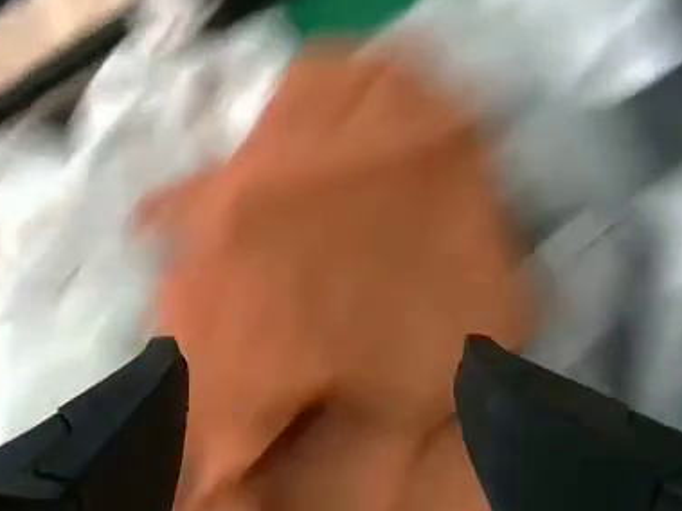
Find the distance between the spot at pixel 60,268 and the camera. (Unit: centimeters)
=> 33.7 cm
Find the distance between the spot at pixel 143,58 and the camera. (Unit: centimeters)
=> 44.3 cm
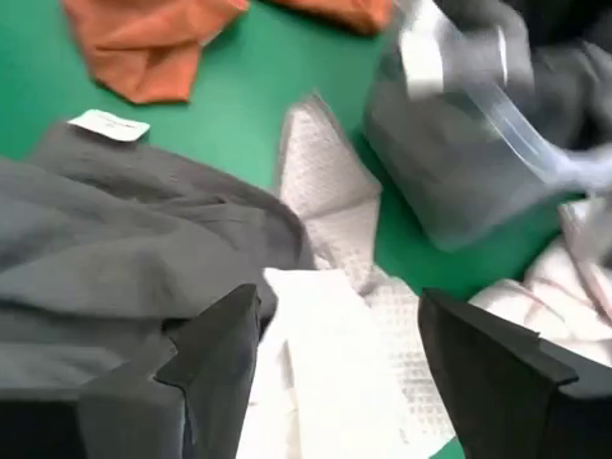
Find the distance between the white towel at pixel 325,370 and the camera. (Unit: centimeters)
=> 24.5 cm
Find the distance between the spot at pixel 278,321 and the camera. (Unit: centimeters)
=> 25.8 cm
